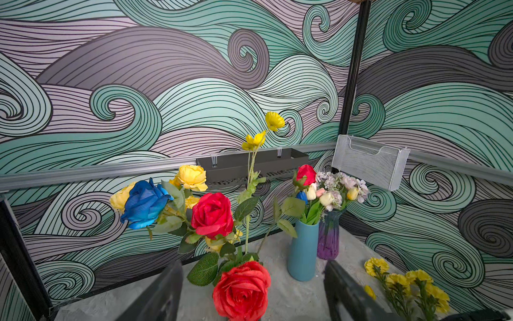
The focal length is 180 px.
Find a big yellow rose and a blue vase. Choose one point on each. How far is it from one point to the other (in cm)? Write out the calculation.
Big yellow rose: at (191, 175), depth ≈ 34.1 cm
Blue vase: at (302, 251), depth ≈ 60.9 cm
Offset in the image plane ≈ 38.1 cm
Depth offset = 60.9 - 34.1 = 26.8 cm
Straight-line distance = √(offset in the image plane² + depth offset²) = √(38.1² + 26.8²) = 46.6 cm
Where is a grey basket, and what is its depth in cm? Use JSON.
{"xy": [373, 161], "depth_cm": 72.2}
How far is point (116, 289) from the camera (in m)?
0.60
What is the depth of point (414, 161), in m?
0.68
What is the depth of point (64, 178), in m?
0.48
